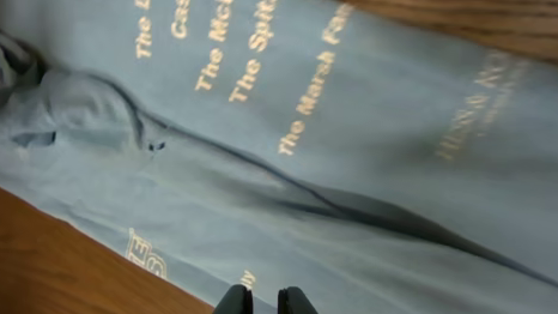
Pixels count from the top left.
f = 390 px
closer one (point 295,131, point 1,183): point 295,131
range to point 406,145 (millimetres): 163
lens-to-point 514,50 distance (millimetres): 147
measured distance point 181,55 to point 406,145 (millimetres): 115
